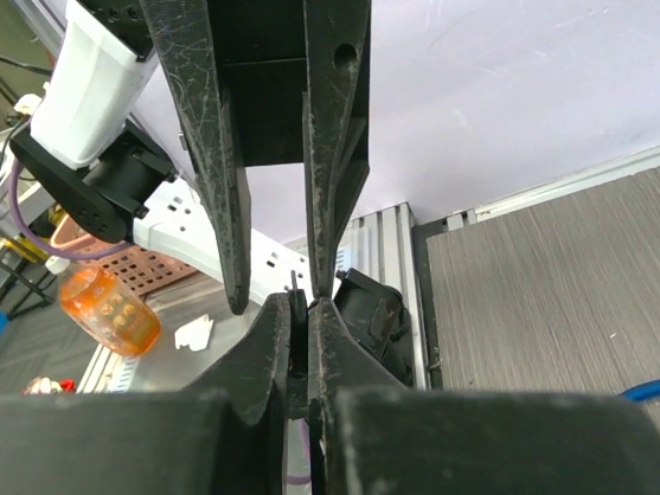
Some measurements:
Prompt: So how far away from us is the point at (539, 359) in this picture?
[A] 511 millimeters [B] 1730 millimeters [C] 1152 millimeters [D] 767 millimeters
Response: [A]

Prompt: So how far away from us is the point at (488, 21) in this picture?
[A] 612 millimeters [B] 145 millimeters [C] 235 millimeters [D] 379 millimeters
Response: [A]

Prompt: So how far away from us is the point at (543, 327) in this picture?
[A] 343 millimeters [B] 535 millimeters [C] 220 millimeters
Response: [B]

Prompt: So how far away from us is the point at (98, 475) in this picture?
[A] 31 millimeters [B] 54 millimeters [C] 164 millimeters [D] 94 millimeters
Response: [A]

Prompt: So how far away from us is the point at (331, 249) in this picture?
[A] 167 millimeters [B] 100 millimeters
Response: [A]

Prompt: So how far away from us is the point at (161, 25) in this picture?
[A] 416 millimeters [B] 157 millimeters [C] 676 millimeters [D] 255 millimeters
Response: [B]

